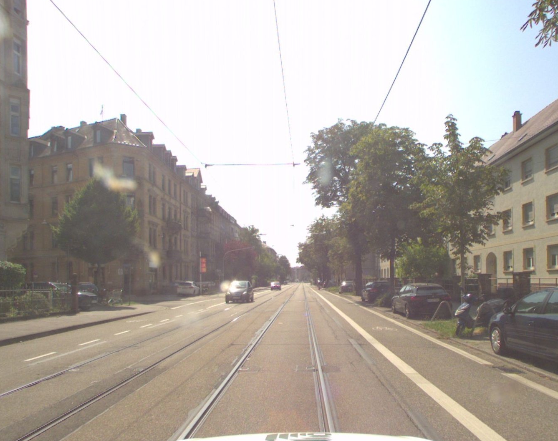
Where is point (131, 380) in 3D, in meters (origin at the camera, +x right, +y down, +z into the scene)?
(-2.34, 2.52, 6.22)

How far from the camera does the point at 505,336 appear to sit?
8023 mm

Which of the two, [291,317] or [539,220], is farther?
[539,220]

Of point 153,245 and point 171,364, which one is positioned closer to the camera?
point 171,364

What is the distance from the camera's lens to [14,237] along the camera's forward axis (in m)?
23.7

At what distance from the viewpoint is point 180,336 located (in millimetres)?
11232

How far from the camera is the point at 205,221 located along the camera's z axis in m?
68.1

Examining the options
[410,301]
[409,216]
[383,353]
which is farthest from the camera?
[409,216]

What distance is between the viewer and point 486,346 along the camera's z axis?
367 inches

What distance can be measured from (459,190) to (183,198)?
50.2 m

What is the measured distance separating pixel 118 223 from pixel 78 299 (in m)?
8.49

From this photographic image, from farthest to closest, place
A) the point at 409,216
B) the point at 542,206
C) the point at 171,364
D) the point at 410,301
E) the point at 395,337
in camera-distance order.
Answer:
the point at 542,206 → the point at 409,216 → the point at 410,301 → the point at 395,337 → the point at 171,364

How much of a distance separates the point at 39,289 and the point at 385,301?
1806cm

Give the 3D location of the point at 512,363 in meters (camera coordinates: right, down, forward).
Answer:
(4.63, 2.80, 7.56)

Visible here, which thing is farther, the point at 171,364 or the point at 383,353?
the point at 383,353

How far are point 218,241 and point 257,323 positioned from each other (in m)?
63.7

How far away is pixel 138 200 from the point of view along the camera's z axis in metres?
43.7

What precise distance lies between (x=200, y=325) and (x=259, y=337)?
3.80 m

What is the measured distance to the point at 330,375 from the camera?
622 centimetres

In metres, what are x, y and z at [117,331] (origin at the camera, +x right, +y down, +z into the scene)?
(-5.19, 3.58, 12.89)

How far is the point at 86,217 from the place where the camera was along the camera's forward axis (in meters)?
27.4

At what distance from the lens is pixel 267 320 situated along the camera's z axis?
612 inches

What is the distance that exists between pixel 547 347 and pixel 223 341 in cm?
705
